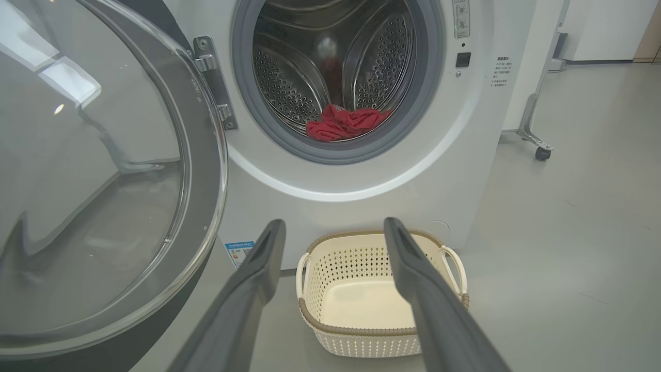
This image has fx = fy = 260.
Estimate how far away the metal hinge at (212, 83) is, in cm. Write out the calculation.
Actual size ≈ 13.4 cm
Endpoints: (199, 36), (226, 129)
Size in pixels = √((226 − 199)² + (129 − 36)²) = 97 px
Depth = focal length × actual size / size in pixels = 260 × 13.4 / 97 = 35.9 cm
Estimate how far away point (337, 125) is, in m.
0.52
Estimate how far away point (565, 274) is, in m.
0.55
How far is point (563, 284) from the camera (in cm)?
52.7
